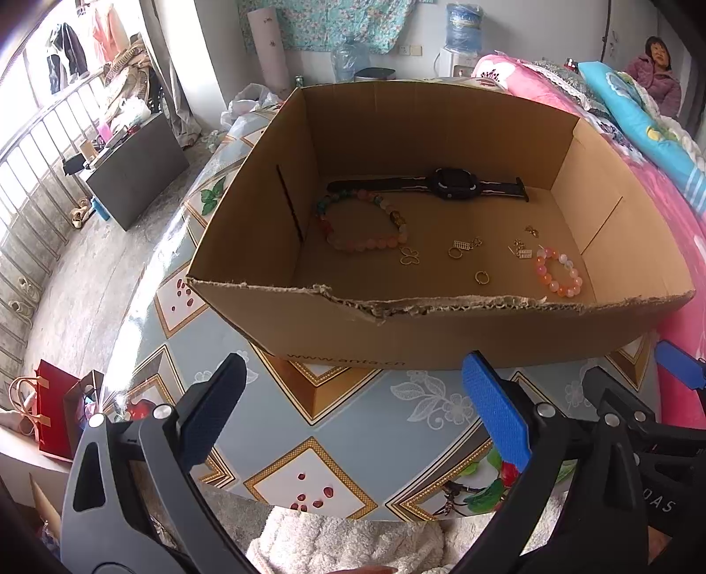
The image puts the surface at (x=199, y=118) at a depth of 135 centimeters.
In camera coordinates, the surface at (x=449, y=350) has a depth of 13 centimeters.
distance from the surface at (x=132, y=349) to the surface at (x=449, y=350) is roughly 28 centimeters
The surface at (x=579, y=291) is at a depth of 18 centimeters.
